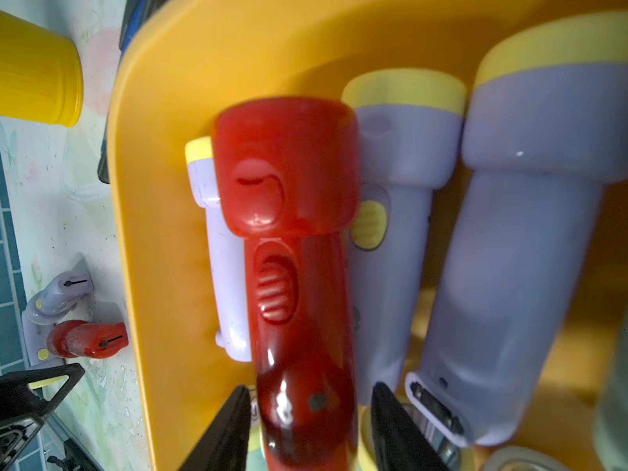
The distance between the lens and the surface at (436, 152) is 8.8 centimeters.
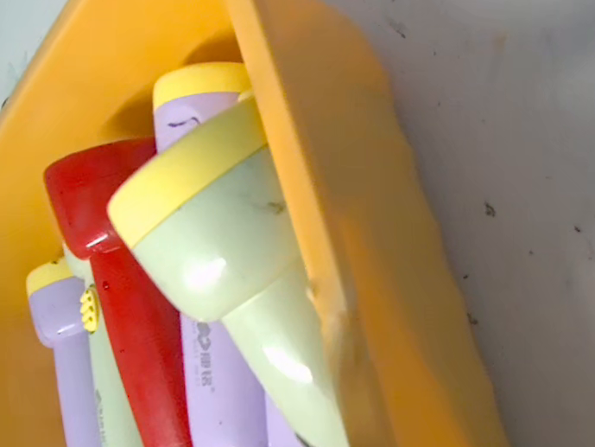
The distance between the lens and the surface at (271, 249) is 13.4 centimeters.
